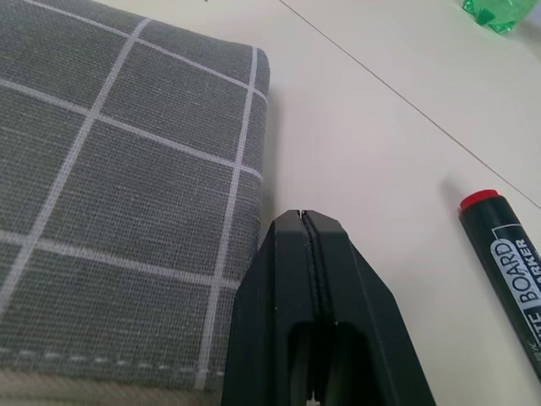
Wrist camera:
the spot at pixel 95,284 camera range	0.07 m
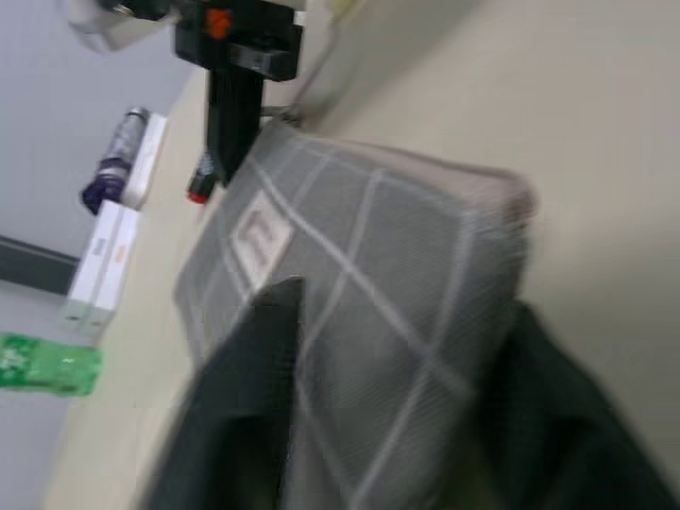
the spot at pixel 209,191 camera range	0.33 m
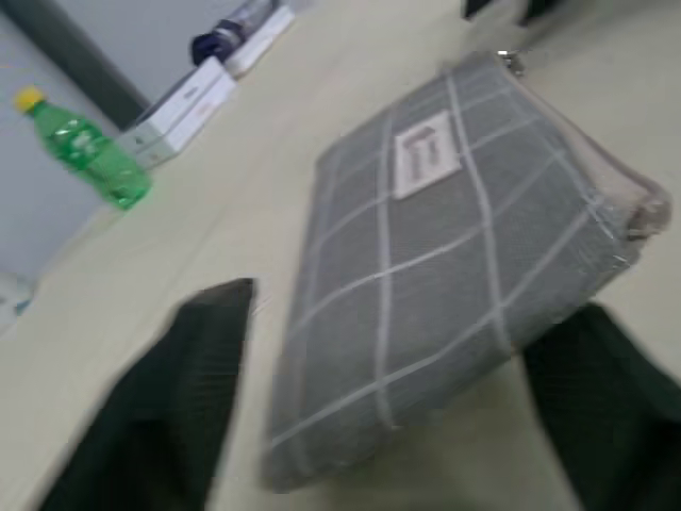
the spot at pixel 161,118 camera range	0.52 m
